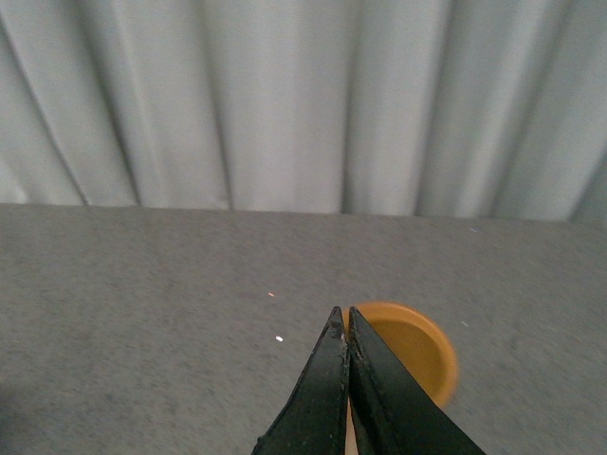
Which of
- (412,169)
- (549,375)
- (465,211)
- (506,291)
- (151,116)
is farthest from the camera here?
(465,211)

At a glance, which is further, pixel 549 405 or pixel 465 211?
pixel 465 211

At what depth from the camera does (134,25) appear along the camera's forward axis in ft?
1.35

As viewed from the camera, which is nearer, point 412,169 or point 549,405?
point 549,405

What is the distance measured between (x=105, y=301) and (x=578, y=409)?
48.8 centimetres

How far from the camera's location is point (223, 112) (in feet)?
1.68

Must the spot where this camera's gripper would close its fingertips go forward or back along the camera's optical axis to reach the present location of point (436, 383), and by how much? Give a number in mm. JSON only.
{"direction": "forward", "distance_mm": 125}

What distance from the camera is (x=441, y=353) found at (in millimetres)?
233

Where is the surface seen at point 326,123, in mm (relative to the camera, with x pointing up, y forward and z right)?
(141, 491, 29)

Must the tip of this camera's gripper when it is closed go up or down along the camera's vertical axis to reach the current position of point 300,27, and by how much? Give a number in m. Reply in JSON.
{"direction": "up", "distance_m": 0.250}

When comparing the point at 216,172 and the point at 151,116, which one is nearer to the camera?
the point at 151,116

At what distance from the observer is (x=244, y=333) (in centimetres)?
39.7

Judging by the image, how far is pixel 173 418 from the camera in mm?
327

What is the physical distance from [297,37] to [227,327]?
1.085 feet

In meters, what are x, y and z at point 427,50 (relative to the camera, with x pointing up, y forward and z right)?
(0.207, 0.427, 0.140)

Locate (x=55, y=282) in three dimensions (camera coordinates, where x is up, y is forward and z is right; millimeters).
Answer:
(-61, 457, -303)

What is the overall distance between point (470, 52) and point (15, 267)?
63.3 cm

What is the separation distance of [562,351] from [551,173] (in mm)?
285

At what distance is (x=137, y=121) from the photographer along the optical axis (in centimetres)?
51.0

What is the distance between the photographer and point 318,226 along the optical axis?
1.787 ft

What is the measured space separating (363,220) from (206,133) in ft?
0.83

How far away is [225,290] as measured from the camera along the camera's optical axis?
44.5 cm

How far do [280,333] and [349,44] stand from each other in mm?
346

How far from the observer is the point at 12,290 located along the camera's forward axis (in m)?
0.45

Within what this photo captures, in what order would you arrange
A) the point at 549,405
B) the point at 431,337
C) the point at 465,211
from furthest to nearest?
1. the point at 465,211
2. the point at 549,405
3. the point at 431,337

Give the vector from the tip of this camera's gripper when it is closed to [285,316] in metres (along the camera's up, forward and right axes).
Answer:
(-0.070, 0.315, -0.029)

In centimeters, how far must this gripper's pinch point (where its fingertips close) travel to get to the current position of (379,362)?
2.5
